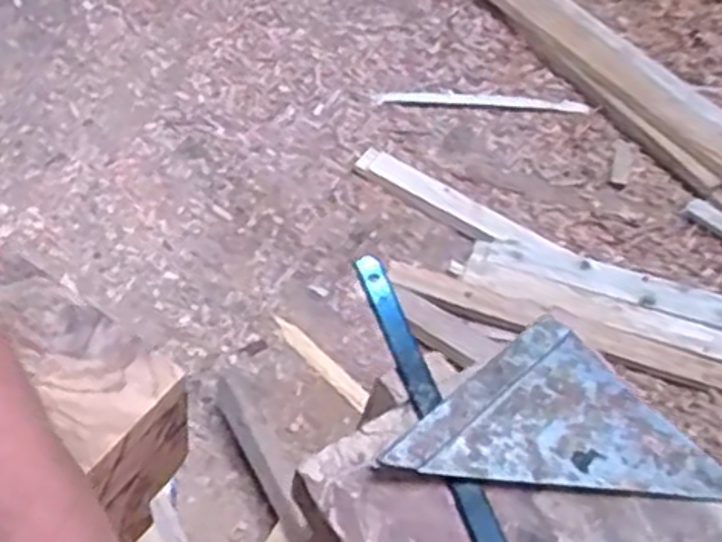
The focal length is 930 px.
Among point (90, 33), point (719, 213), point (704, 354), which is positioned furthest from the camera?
point (90, 33)

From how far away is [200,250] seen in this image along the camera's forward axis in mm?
1360

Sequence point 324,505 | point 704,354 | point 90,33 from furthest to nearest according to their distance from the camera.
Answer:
1. point 90,33
2. point 704,354
3. point 324,505

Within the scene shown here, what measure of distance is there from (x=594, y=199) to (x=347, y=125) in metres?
0.42

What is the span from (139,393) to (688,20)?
1432mm

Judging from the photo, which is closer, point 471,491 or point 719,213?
point 471,491

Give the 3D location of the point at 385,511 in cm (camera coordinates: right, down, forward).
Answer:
(1.4, 13.4, 51.6)

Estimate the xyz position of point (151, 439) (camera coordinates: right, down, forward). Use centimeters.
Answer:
(-10.9, 8.8, 48.4)

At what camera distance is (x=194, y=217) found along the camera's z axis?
139.2 centimetres

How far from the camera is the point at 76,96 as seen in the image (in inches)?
58.91

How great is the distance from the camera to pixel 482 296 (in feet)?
4.36

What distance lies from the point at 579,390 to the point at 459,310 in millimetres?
740

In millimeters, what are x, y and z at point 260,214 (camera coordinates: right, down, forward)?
(-152, -85, 1412)

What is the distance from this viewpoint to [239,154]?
146.9 centimetres

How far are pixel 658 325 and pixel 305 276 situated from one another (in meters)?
0.50

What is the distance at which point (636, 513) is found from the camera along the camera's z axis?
1.758ft

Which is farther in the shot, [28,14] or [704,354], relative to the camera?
[28,14]

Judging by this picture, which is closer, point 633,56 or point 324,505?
point 324,505

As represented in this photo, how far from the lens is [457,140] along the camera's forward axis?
1.54 meters

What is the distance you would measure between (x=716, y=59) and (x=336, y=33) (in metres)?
0.66

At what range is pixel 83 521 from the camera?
292mm

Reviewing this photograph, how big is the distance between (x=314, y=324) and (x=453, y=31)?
0.66 m

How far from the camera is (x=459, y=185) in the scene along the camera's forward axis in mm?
1474
